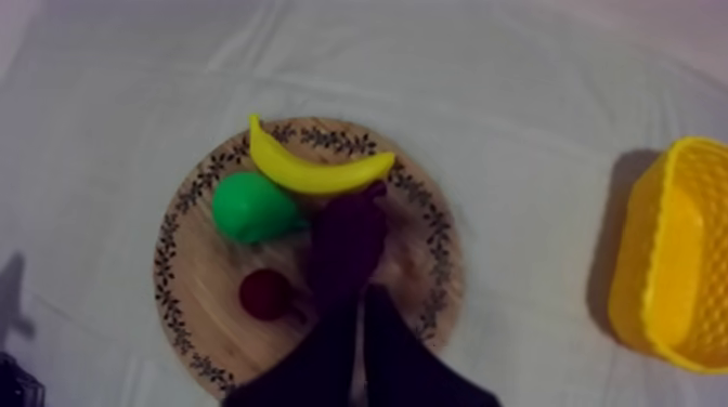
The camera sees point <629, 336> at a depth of 317 mm.
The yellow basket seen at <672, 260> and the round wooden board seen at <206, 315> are 500 mm apart.
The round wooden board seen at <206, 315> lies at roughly 377 mm from the camera.
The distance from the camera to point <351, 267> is 346 mm.
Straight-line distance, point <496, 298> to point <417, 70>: 249 mm.
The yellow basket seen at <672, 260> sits 385 mm from the camera.
